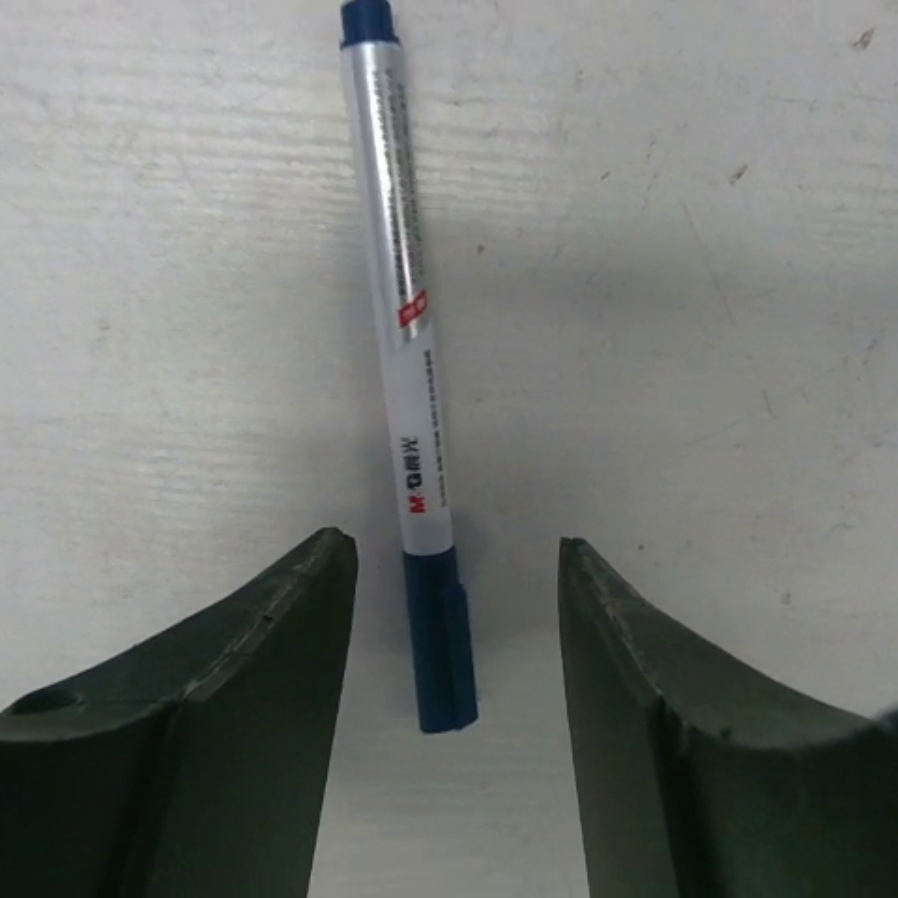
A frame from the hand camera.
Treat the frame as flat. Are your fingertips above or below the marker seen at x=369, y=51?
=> below
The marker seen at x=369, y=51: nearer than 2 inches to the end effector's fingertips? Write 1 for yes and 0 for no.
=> 0
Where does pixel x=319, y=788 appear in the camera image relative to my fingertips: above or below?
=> below
